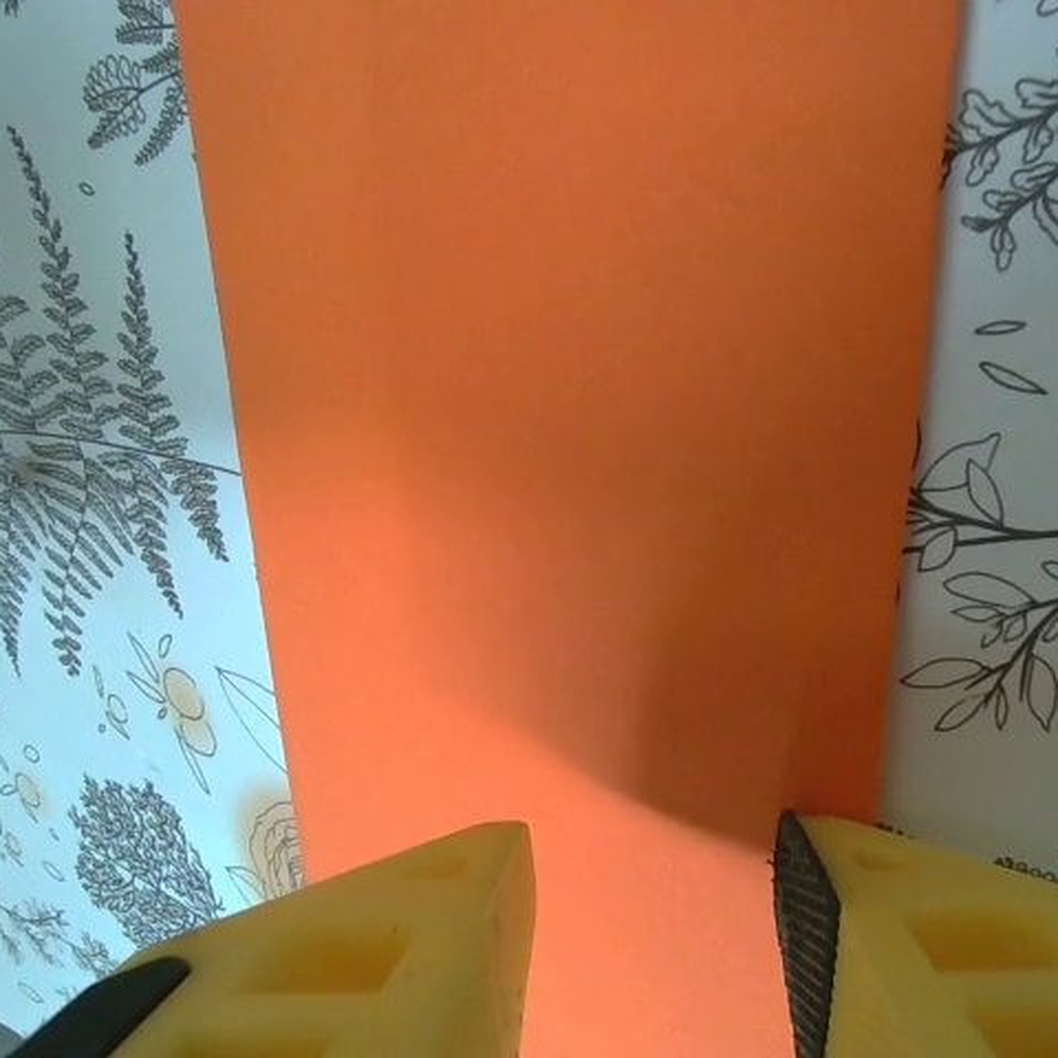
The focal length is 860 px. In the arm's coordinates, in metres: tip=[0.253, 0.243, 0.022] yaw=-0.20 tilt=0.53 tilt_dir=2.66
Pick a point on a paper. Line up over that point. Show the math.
Paper: pixel (578, 397)
Where the gripper would land: (707, 799)
Gap right in the image ≈ -0.016 m
Gap up in the image ≈ 0.048 m
Image right, in the arm's axes = (cos(yaw), sin(yaw)) = (cos(-0.20), sin(-0.20)) = (0.980, -0.199)
Image up, in the arm's axes = (-sin(yaw), cos(yaw)) = (0.199, 0.980)
Move = gap right × image right + gap up × image up = -0.016 × (0.980, -0.199) + 0.048 × (0.199, 0.980) = (-0.006, 0.050) m
Goal = tip + move = (0.253, 0.243) + (-0.006, 0.050) = (0.247, 0.293) m
Distance to move = √((-0.006)² + 0.050²) = 0.050 m
Lined up before the move (within 0.02 m)? 0.050 ≥ 0.02, so no
